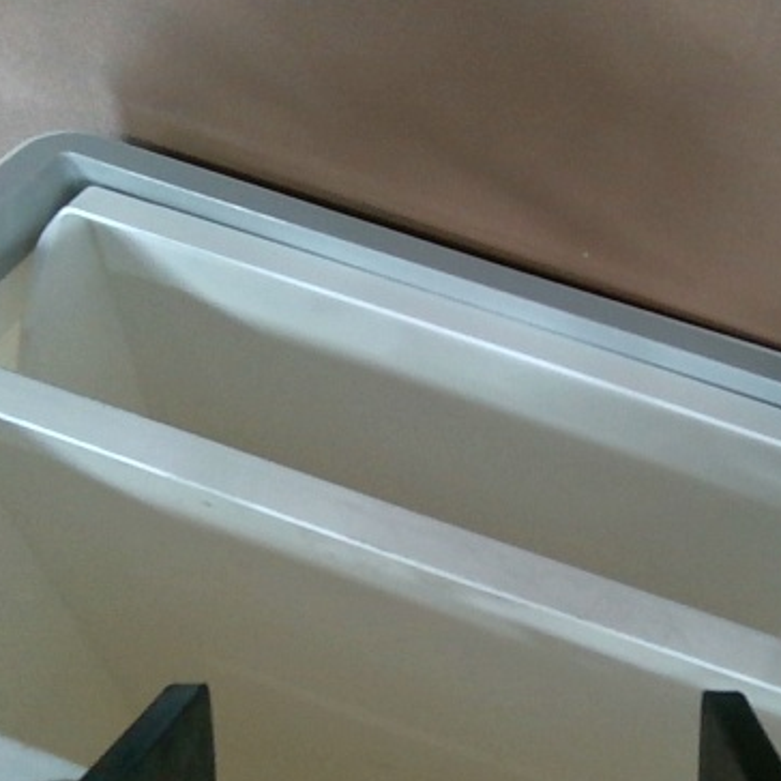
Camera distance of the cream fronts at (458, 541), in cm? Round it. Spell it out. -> nineteen centimetres
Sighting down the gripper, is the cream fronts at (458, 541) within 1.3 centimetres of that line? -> no
